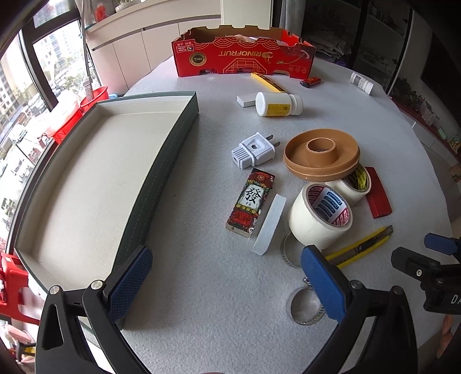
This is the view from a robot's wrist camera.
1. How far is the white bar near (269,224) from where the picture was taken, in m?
Somewhere near 0.134 m.
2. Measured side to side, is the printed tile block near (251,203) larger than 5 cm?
nope
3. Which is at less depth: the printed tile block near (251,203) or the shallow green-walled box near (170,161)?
The printed tile block is nearer the lens.
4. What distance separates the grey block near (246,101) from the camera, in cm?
About 23.5 cm.
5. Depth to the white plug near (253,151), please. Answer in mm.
It's 178 mm away.
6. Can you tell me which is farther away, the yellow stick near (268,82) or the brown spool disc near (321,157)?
The yellow stick is further.
